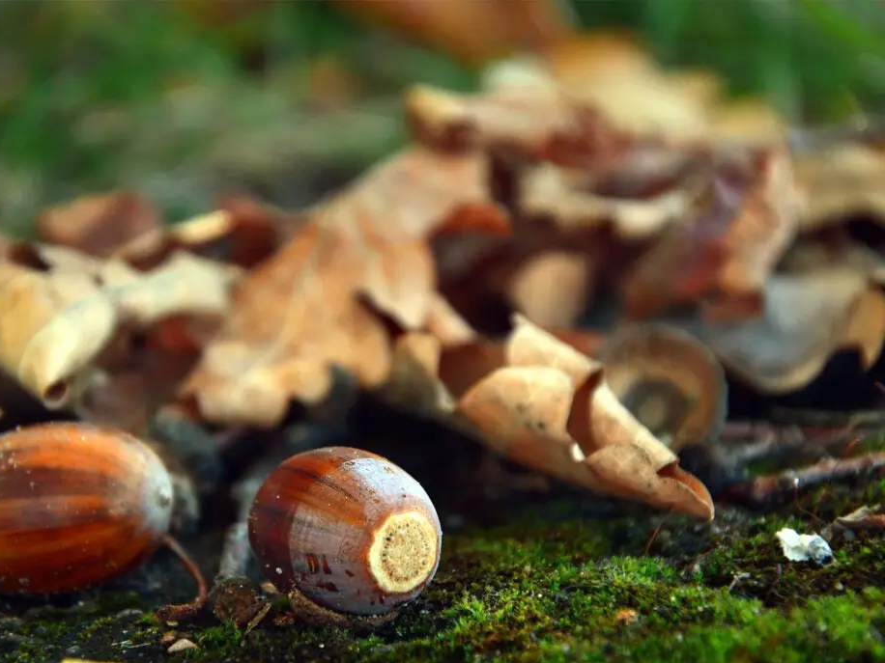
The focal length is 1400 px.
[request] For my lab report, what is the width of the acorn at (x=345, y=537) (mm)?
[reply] 18
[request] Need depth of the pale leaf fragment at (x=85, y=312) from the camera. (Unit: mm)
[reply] 177
